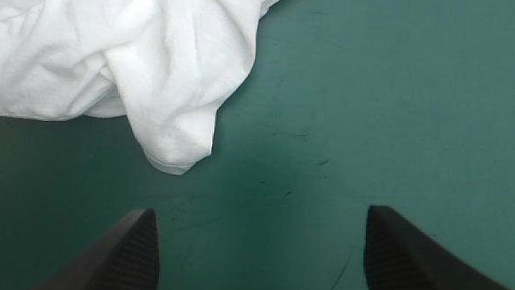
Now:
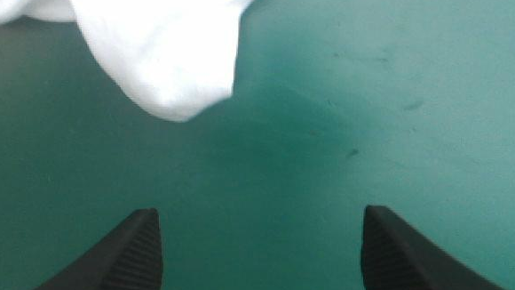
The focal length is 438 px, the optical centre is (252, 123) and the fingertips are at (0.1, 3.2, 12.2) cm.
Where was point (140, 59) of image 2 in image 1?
[160, 133]
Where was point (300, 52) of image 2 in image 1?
[253, 133]
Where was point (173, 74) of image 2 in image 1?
[177, 142]
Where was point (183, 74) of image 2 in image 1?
[183, 141]
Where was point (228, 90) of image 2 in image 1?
[209, 150]
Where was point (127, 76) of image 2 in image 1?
[151, 143]
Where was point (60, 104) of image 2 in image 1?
[100, 169]
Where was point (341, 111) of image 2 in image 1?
[279, 167]
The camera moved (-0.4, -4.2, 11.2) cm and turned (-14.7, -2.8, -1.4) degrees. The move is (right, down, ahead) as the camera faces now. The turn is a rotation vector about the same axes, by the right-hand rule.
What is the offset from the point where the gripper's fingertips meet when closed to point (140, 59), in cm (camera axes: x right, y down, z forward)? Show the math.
In image 1: (160, 133)
Lens distortion: small
Corrected for the turn = (160, 133) rotated by (14.7, 2.8, 1.4) degrees = (181, 17)
Parallax in y = 17 − 59 = -42 px
Pixels from centre = 17 − 123 = -106 px
Depth = (focal length × move down − pixels from centre × move ahead) ÷ parallax = (438 × (-4.2) − (-106) × 11.2) ÷ (-42) = (-1839.6 − (-1187.2)) ÷ (-42) = -652.4 ÷ (-42) = 15.5 cm
Right of the camera = (x − centre x) × depth ÷ focal length = (140 − 252) × 15.5 ÷ 438 = -4.0 cm
Down from the camera = (y − centre y) × depth ÷ focal length = (59 − 123) × 15.5 ÷ 438 = -2.3 cm
Offset = (right, down, depth) − fingertips = (-4.0, -2.3, 15.5) − (0.1, 3.2, 12.2) = (-4.1, -5.5, 3.3) cm
If I closed now, would that point be between the fingertips? no
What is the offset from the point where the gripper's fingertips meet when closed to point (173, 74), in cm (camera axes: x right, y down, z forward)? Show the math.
In image 1: (177, 142)
Lens distortion: small
Corrected for the turn = (177, 142) rotated by (14.7, 2.8, 1.4) degrees = (198, 27)
Parallax in y = 27 − 74 = -47 px
Pixels from centre = 27 − 123 = -96 px
Depth = (focal length × move down − pixels from centre × move ahead) ÷ parallax = (438 × (-4.2) − (-96) × 11.2) ÷ (-47) = (-1839.6 − (-1075.2)) ÷ (-47) = -764.4 ÷ (-47) = 16.3 cm
Right of the camera = (x − centre x) × depth ÷ focal length = (173 − 252) × 16.3 ÷ 438 = -2.9 cm
Down from the camera = (y − centre y) × depth ÷ focal length = (74 − 123) × 16.3 ÷ 438 = -1.8 cm
Offset = (right, down, depth) − fingertips = (-2.9, -1.8, 16.3) − (0.1, 3.2, 12.2) = (-3.0, -5.0, 4.1) cm
If I closed now, would that point be between the fingertips? no
